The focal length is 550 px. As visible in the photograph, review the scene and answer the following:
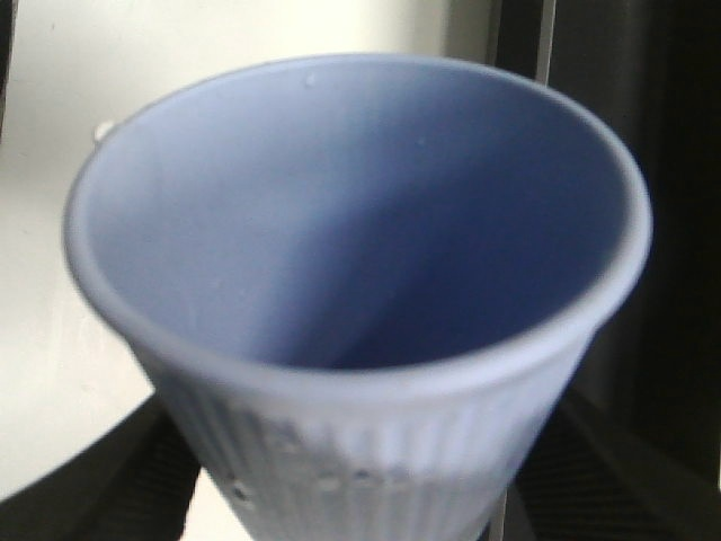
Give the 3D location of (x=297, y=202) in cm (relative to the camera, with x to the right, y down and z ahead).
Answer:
(-1.5, -1.2, 12.2)

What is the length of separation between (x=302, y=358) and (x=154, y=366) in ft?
0.255

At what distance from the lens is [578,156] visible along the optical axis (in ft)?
0.297

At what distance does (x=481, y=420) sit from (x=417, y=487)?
0.62 inches

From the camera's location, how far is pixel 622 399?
33.3 cm

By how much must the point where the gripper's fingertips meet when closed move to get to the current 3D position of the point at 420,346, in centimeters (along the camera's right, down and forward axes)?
(1.3, -1.0, 2.2)

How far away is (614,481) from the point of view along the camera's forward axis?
75mm

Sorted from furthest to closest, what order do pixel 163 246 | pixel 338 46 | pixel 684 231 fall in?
pixel 338 46, pixel 684 231, pixel 163 246

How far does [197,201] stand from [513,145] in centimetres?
6.0

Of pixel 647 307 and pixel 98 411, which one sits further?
pixel 98 411

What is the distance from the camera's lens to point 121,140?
88mm

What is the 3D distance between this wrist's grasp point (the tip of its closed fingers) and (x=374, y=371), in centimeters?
2.6

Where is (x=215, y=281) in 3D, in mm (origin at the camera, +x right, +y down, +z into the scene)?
(-30, 5, 112)

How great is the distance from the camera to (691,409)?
30.8cm

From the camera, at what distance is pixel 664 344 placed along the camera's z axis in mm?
318

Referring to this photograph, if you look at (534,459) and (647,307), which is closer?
(534,459)

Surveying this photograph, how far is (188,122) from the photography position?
0.098m

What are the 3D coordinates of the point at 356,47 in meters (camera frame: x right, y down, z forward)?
(-0.005, -0.138, 0.364)

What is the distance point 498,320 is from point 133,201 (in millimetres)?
75

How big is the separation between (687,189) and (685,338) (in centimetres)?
8.3

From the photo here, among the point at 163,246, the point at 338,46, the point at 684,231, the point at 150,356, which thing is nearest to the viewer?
the point at 150,356

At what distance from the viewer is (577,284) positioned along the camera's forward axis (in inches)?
3.29

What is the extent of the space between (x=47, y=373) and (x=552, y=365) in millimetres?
387

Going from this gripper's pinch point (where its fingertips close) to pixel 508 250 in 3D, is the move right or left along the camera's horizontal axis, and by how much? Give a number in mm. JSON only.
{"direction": "right", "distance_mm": 28}

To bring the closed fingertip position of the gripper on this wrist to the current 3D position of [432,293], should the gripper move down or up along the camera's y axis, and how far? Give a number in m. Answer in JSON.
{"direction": "up", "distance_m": 0.023}

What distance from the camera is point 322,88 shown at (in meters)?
0.109

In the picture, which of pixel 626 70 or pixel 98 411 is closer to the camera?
pixel 626 70
